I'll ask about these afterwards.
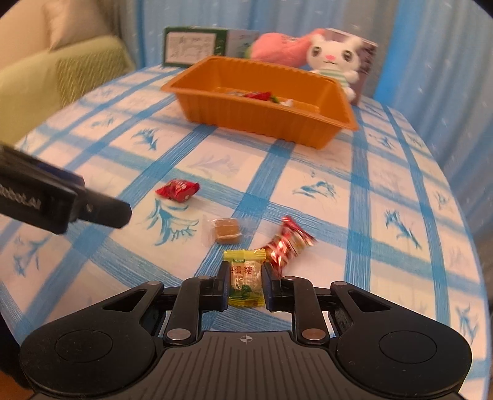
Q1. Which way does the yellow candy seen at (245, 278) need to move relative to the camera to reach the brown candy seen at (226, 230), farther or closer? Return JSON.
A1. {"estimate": "farther"}

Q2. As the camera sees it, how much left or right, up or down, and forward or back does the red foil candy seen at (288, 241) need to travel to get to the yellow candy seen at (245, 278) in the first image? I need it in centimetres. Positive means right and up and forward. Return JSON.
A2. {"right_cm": -3.4, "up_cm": -1.5, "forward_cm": -5.3}

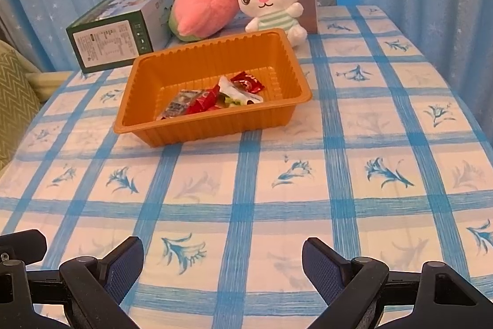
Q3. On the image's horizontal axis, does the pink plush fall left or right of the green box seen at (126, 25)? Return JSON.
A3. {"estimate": "right"}

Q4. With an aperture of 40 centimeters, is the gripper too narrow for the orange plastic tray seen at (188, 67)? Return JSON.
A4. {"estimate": false}

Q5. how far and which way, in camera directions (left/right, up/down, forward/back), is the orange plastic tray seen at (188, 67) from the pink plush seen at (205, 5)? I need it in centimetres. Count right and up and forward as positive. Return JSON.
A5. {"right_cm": -2.5, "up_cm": -17.2, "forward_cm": -8.6}

